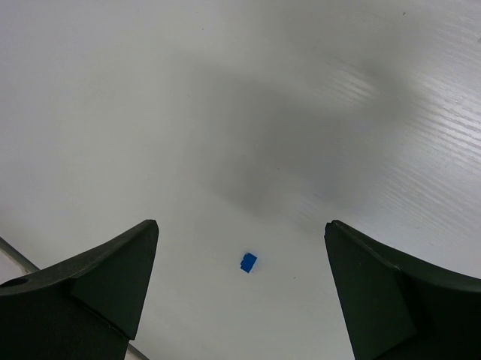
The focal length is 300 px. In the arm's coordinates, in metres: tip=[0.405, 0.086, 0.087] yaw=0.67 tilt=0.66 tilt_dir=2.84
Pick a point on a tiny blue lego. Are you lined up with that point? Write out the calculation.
Tiny blue lego: at (249, 259)
Spot straight below the gripper: (293, 173)
Offset right in the picture ≈ -0.036 m
Offset up in the picture ≈ -0.087 m
Picture right, in the arm's axes = (cos(yaw), sin(yaw)) = (cos(0.67), sin(0.67)) = (0.784, 0.621)
Picture up, in the arm's axes = (-sin(yaw), cos(yaw)) = (-0.621, 0.784)
Move = offset right · picture right + offset up · picture up = -0.036 · (0.784, 0.621) + (-0.087) · (-0.621, 0.784) = (0.026, -0.091) m
Goal = tip + move = (0.405, 0.086) + (0.026, -0.091) = (0.431, -0.005) m
Length of the move = √(0.026² + (-0.091)²) = 0.095 m
Lined up (within 0.02 m)? 0.095 ≥ 0.02, so no
